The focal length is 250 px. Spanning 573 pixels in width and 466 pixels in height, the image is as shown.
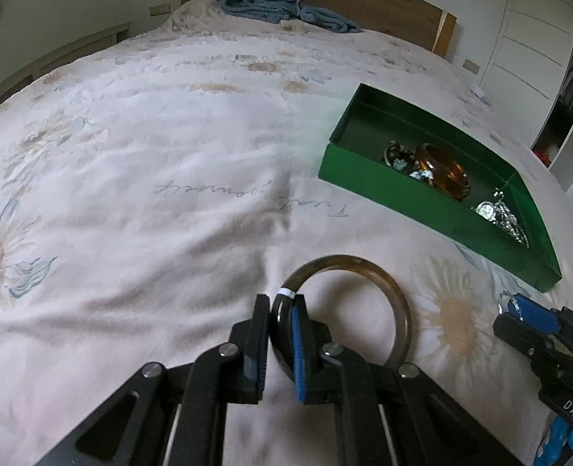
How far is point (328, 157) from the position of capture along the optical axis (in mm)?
178

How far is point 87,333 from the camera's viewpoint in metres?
0.09

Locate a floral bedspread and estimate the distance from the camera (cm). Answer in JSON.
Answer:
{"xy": [161, 189], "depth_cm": 16.3}

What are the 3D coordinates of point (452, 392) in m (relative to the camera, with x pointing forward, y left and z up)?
(0.101, -0.099, -0.094)

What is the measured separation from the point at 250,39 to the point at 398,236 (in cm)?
84.6

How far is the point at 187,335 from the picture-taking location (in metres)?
0.11

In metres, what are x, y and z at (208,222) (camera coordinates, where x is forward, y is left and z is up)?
(0.150, 0.048, 0.006)

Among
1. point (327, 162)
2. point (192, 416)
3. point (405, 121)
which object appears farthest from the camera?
point (405, 121)

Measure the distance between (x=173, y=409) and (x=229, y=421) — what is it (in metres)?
0.04

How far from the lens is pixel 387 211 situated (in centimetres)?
18.3

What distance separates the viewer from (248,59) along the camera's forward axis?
427 millimetres

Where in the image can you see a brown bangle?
(385, 282)

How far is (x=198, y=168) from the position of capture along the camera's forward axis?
18.0 cm

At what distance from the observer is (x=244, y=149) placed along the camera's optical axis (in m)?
0.20

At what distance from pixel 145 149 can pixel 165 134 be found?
2.7 cm

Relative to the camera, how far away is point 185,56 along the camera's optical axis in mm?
434

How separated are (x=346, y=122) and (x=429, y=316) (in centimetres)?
20.0

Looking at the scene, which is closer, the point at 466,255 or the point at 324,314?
the point at 324,314

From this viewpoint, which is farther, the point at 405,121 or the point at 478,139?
the point at 478,139
